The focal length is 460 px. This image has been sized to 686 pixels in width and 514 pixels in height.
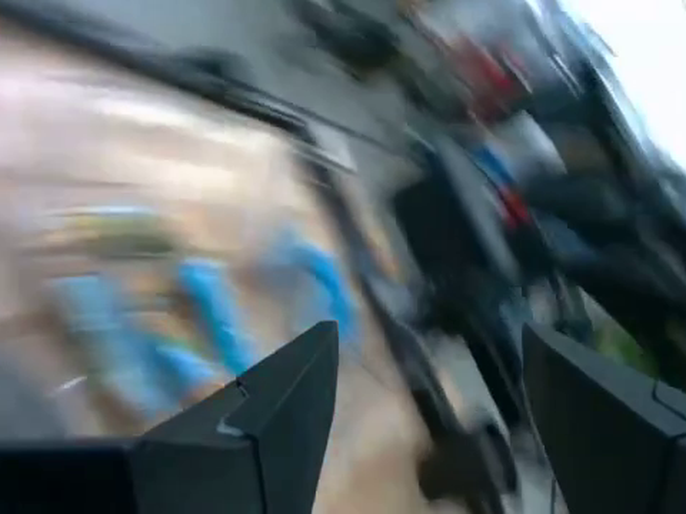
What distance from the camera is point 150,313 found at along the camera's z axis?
1.169 ft

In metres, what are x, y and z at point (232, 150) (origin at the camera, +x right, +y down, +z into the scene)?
(-0.129, -0.126, 0.562)

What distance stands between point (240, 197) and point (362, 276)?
239 millimetres

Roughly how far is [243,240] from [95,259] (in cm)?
17.8

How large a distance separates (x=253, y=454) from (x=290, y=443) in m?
0.015

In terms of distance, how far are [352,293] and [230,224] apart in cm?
22.7

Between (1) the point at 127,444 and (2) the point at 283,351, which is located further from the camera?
(2) the point at 283,351

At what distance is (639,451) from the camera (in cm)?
6.0

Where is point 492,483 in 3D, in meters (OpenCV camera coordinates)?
(0.178, 0.270, 0.531)

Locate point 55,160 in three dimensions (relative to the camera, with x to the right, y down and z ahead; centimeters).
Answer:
(-20.5, -6.9, 35.2)

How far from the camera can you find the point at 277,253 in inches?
21.38

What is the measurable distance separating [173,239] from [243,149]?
0.222 metres

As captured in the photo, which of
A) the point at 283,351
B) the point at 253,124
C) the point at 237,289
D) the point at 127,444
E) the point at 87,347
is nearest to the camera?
the point at 127,444

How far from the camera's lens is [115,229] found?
0.359 m

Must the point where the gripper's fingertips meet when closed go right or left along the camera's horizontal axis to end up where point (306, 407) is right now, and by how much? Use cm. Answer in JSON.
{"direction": "left", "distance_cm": 2.7}

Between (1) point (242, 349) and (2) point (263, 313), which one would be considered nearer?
(1) point (242, 349)

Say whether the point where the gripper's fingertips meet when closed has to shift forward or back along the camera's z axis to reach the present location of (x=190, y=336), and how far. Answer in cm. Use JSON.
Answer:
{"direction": "forward", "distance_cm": 25.9}

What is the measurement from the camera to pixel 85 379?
296 mm

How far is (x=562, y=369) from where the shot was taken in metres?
0.081

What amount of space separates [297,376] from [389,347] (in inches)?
24.32

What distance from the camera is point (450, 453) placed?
0.561m

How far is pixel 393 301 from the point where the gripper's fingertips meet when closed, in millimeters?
614

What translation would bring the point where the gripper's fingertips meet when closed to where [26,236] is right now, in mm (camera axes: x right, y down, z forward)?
(-218, -33, 200)

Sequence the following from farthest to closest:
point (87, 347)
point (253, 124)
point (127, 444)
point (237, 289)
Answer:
point (253, 124) → point (237, 289) → point (87, 347) → point (127, 444)

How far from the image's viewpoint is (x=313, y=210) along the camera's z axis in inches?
26.74

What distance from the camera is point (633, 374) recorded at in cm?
7.3
